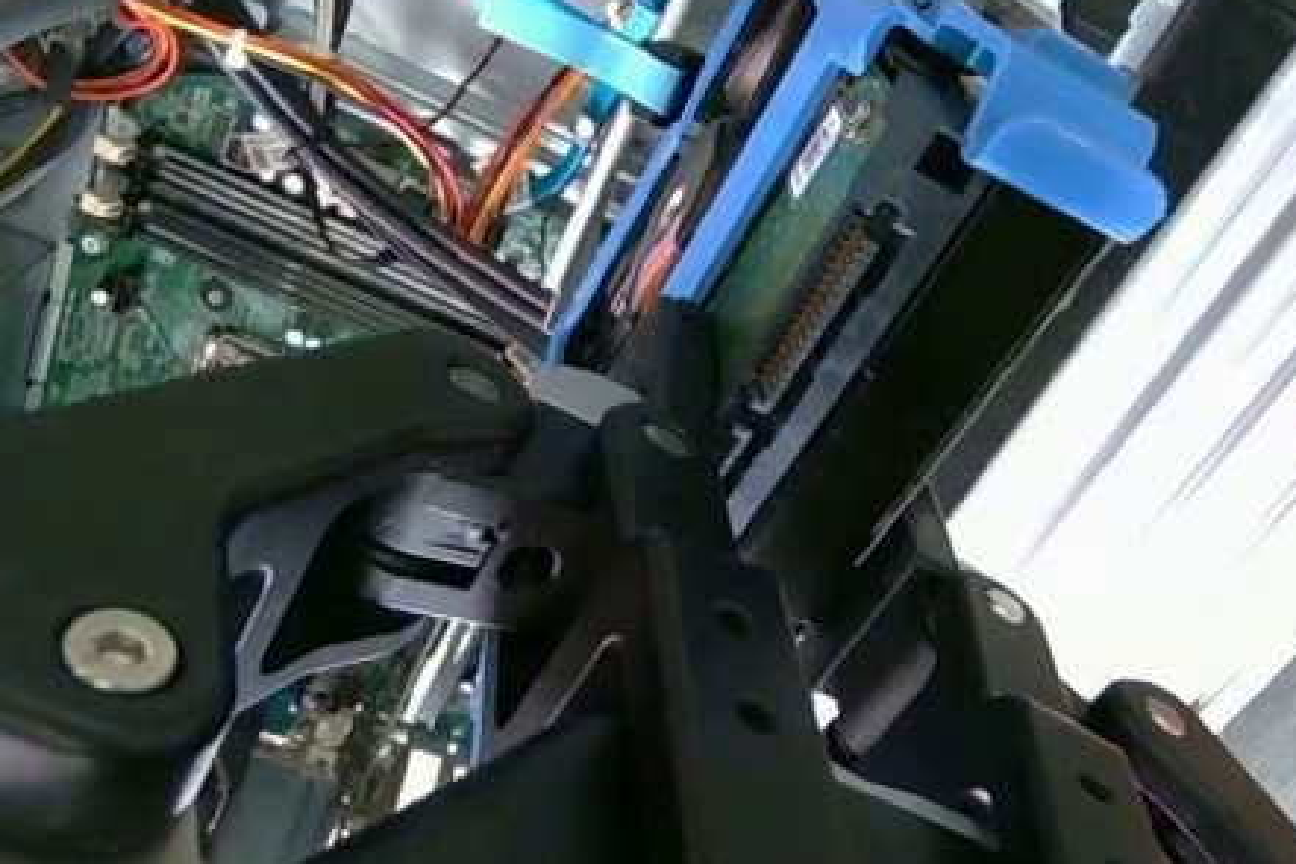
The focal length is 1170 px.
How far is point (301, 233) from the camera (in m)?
0.39
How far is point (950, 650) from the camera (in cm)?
11.9
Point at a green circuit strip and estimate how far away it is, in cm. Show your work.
Location: (756, 292)
Edge pixels: (720, 358), (881, 74)
Apparent size = √((881 − 720)² + (358 − 74)²) = 326 px
Actual size ≈ 3.8 cm
Distance = focal length × actual size ÷ apparent size = 1170 × 3.8 ÷ 326 = 13.6 cm
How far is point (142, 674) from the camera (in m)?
0.07
